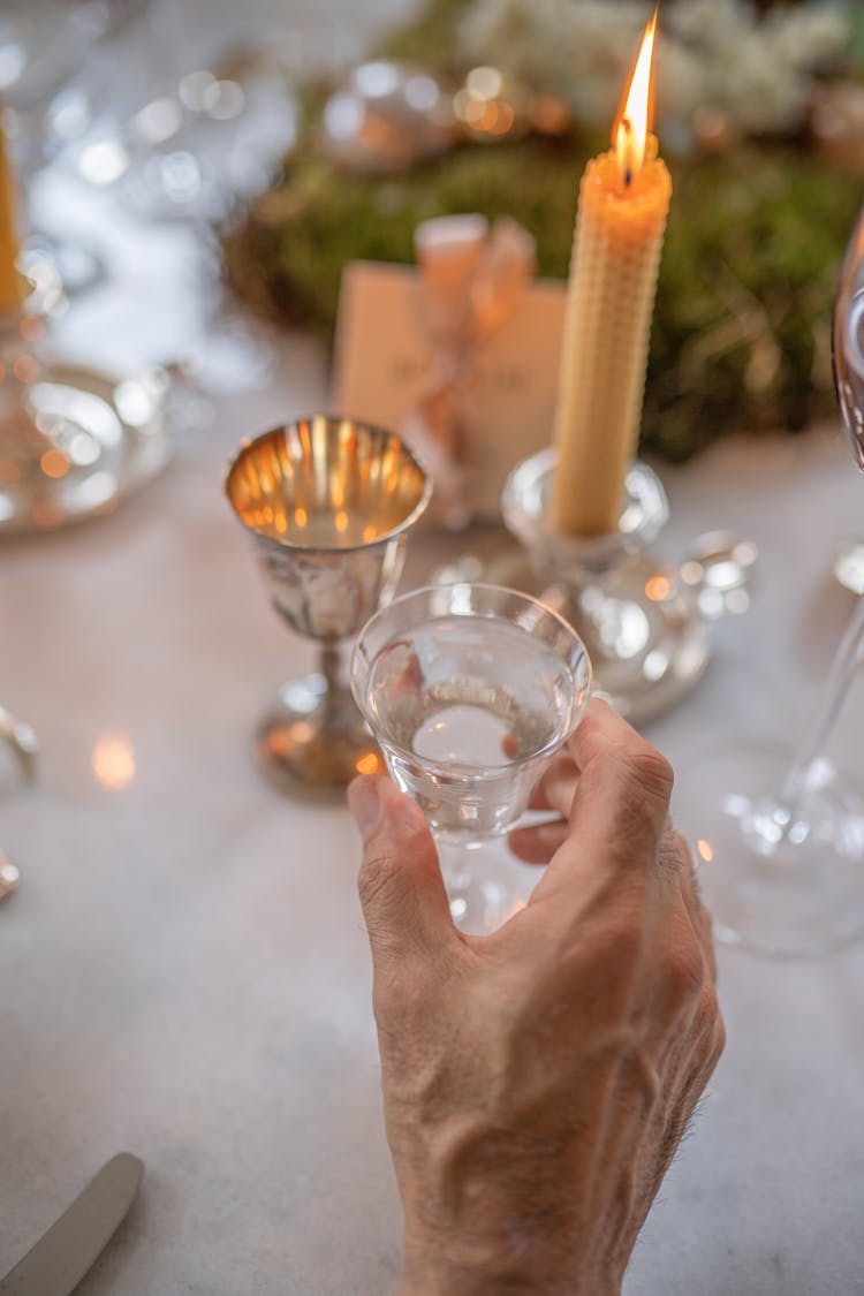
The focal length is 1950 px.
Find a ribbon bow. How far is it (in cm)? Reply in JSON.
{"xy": [456, 338], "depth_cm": 56.7}
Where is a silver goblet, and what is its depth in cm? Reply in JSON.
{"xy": [324, 570], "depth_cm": 46.8}
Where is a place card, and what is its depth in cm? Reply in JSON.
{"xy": [487, 387], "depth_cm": 57.8}
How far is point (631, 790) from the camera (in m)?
0.41
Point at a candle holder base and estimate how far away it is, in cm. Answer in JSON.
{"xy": [624, 588], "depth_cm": 56.8}
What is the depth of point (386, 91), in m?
0.65
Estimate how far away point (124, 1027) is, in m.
0.47
